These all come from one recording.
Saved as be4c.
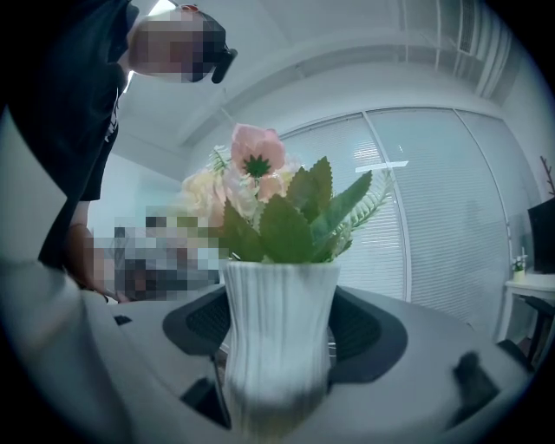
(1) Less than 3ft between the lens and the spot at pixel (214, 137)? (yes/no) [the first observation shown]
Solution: no
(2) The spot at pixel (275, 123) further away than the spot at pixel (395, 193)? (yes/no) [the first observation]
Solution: yes
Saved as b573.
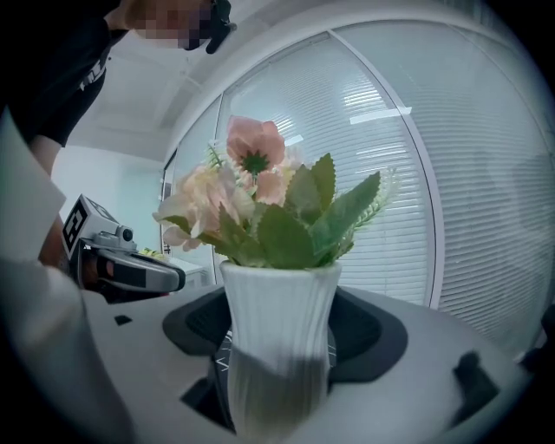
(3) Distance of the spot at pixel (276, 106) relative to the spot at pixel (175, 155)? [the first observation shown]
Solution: around 7.9ft
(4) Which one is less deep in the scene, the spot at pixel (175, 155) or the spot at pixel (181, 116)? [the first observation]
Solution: the spot at pixel (181, 116)
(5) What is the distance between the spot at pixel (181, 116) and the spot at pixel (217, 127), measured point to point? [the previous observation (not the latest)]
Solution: around 2.5ft
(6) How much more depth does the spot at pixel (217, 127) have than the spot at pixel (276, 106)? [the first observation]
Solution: around 2.1ft
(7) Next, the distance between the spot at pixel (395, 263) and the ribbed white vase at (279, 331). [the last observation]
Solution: around 1.6ft
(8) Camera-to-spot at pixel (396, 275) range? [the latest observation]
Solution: around 1.1ft
